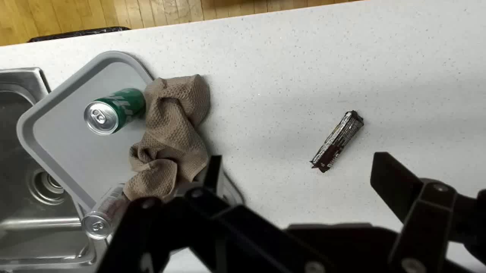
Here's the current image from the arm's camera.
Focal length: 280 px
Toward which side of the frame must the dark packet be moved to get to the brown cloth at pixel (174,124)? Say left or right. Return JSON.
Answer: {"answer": "left"}
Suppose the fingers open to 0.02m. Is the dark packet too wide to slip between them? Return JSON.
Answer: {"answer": true}
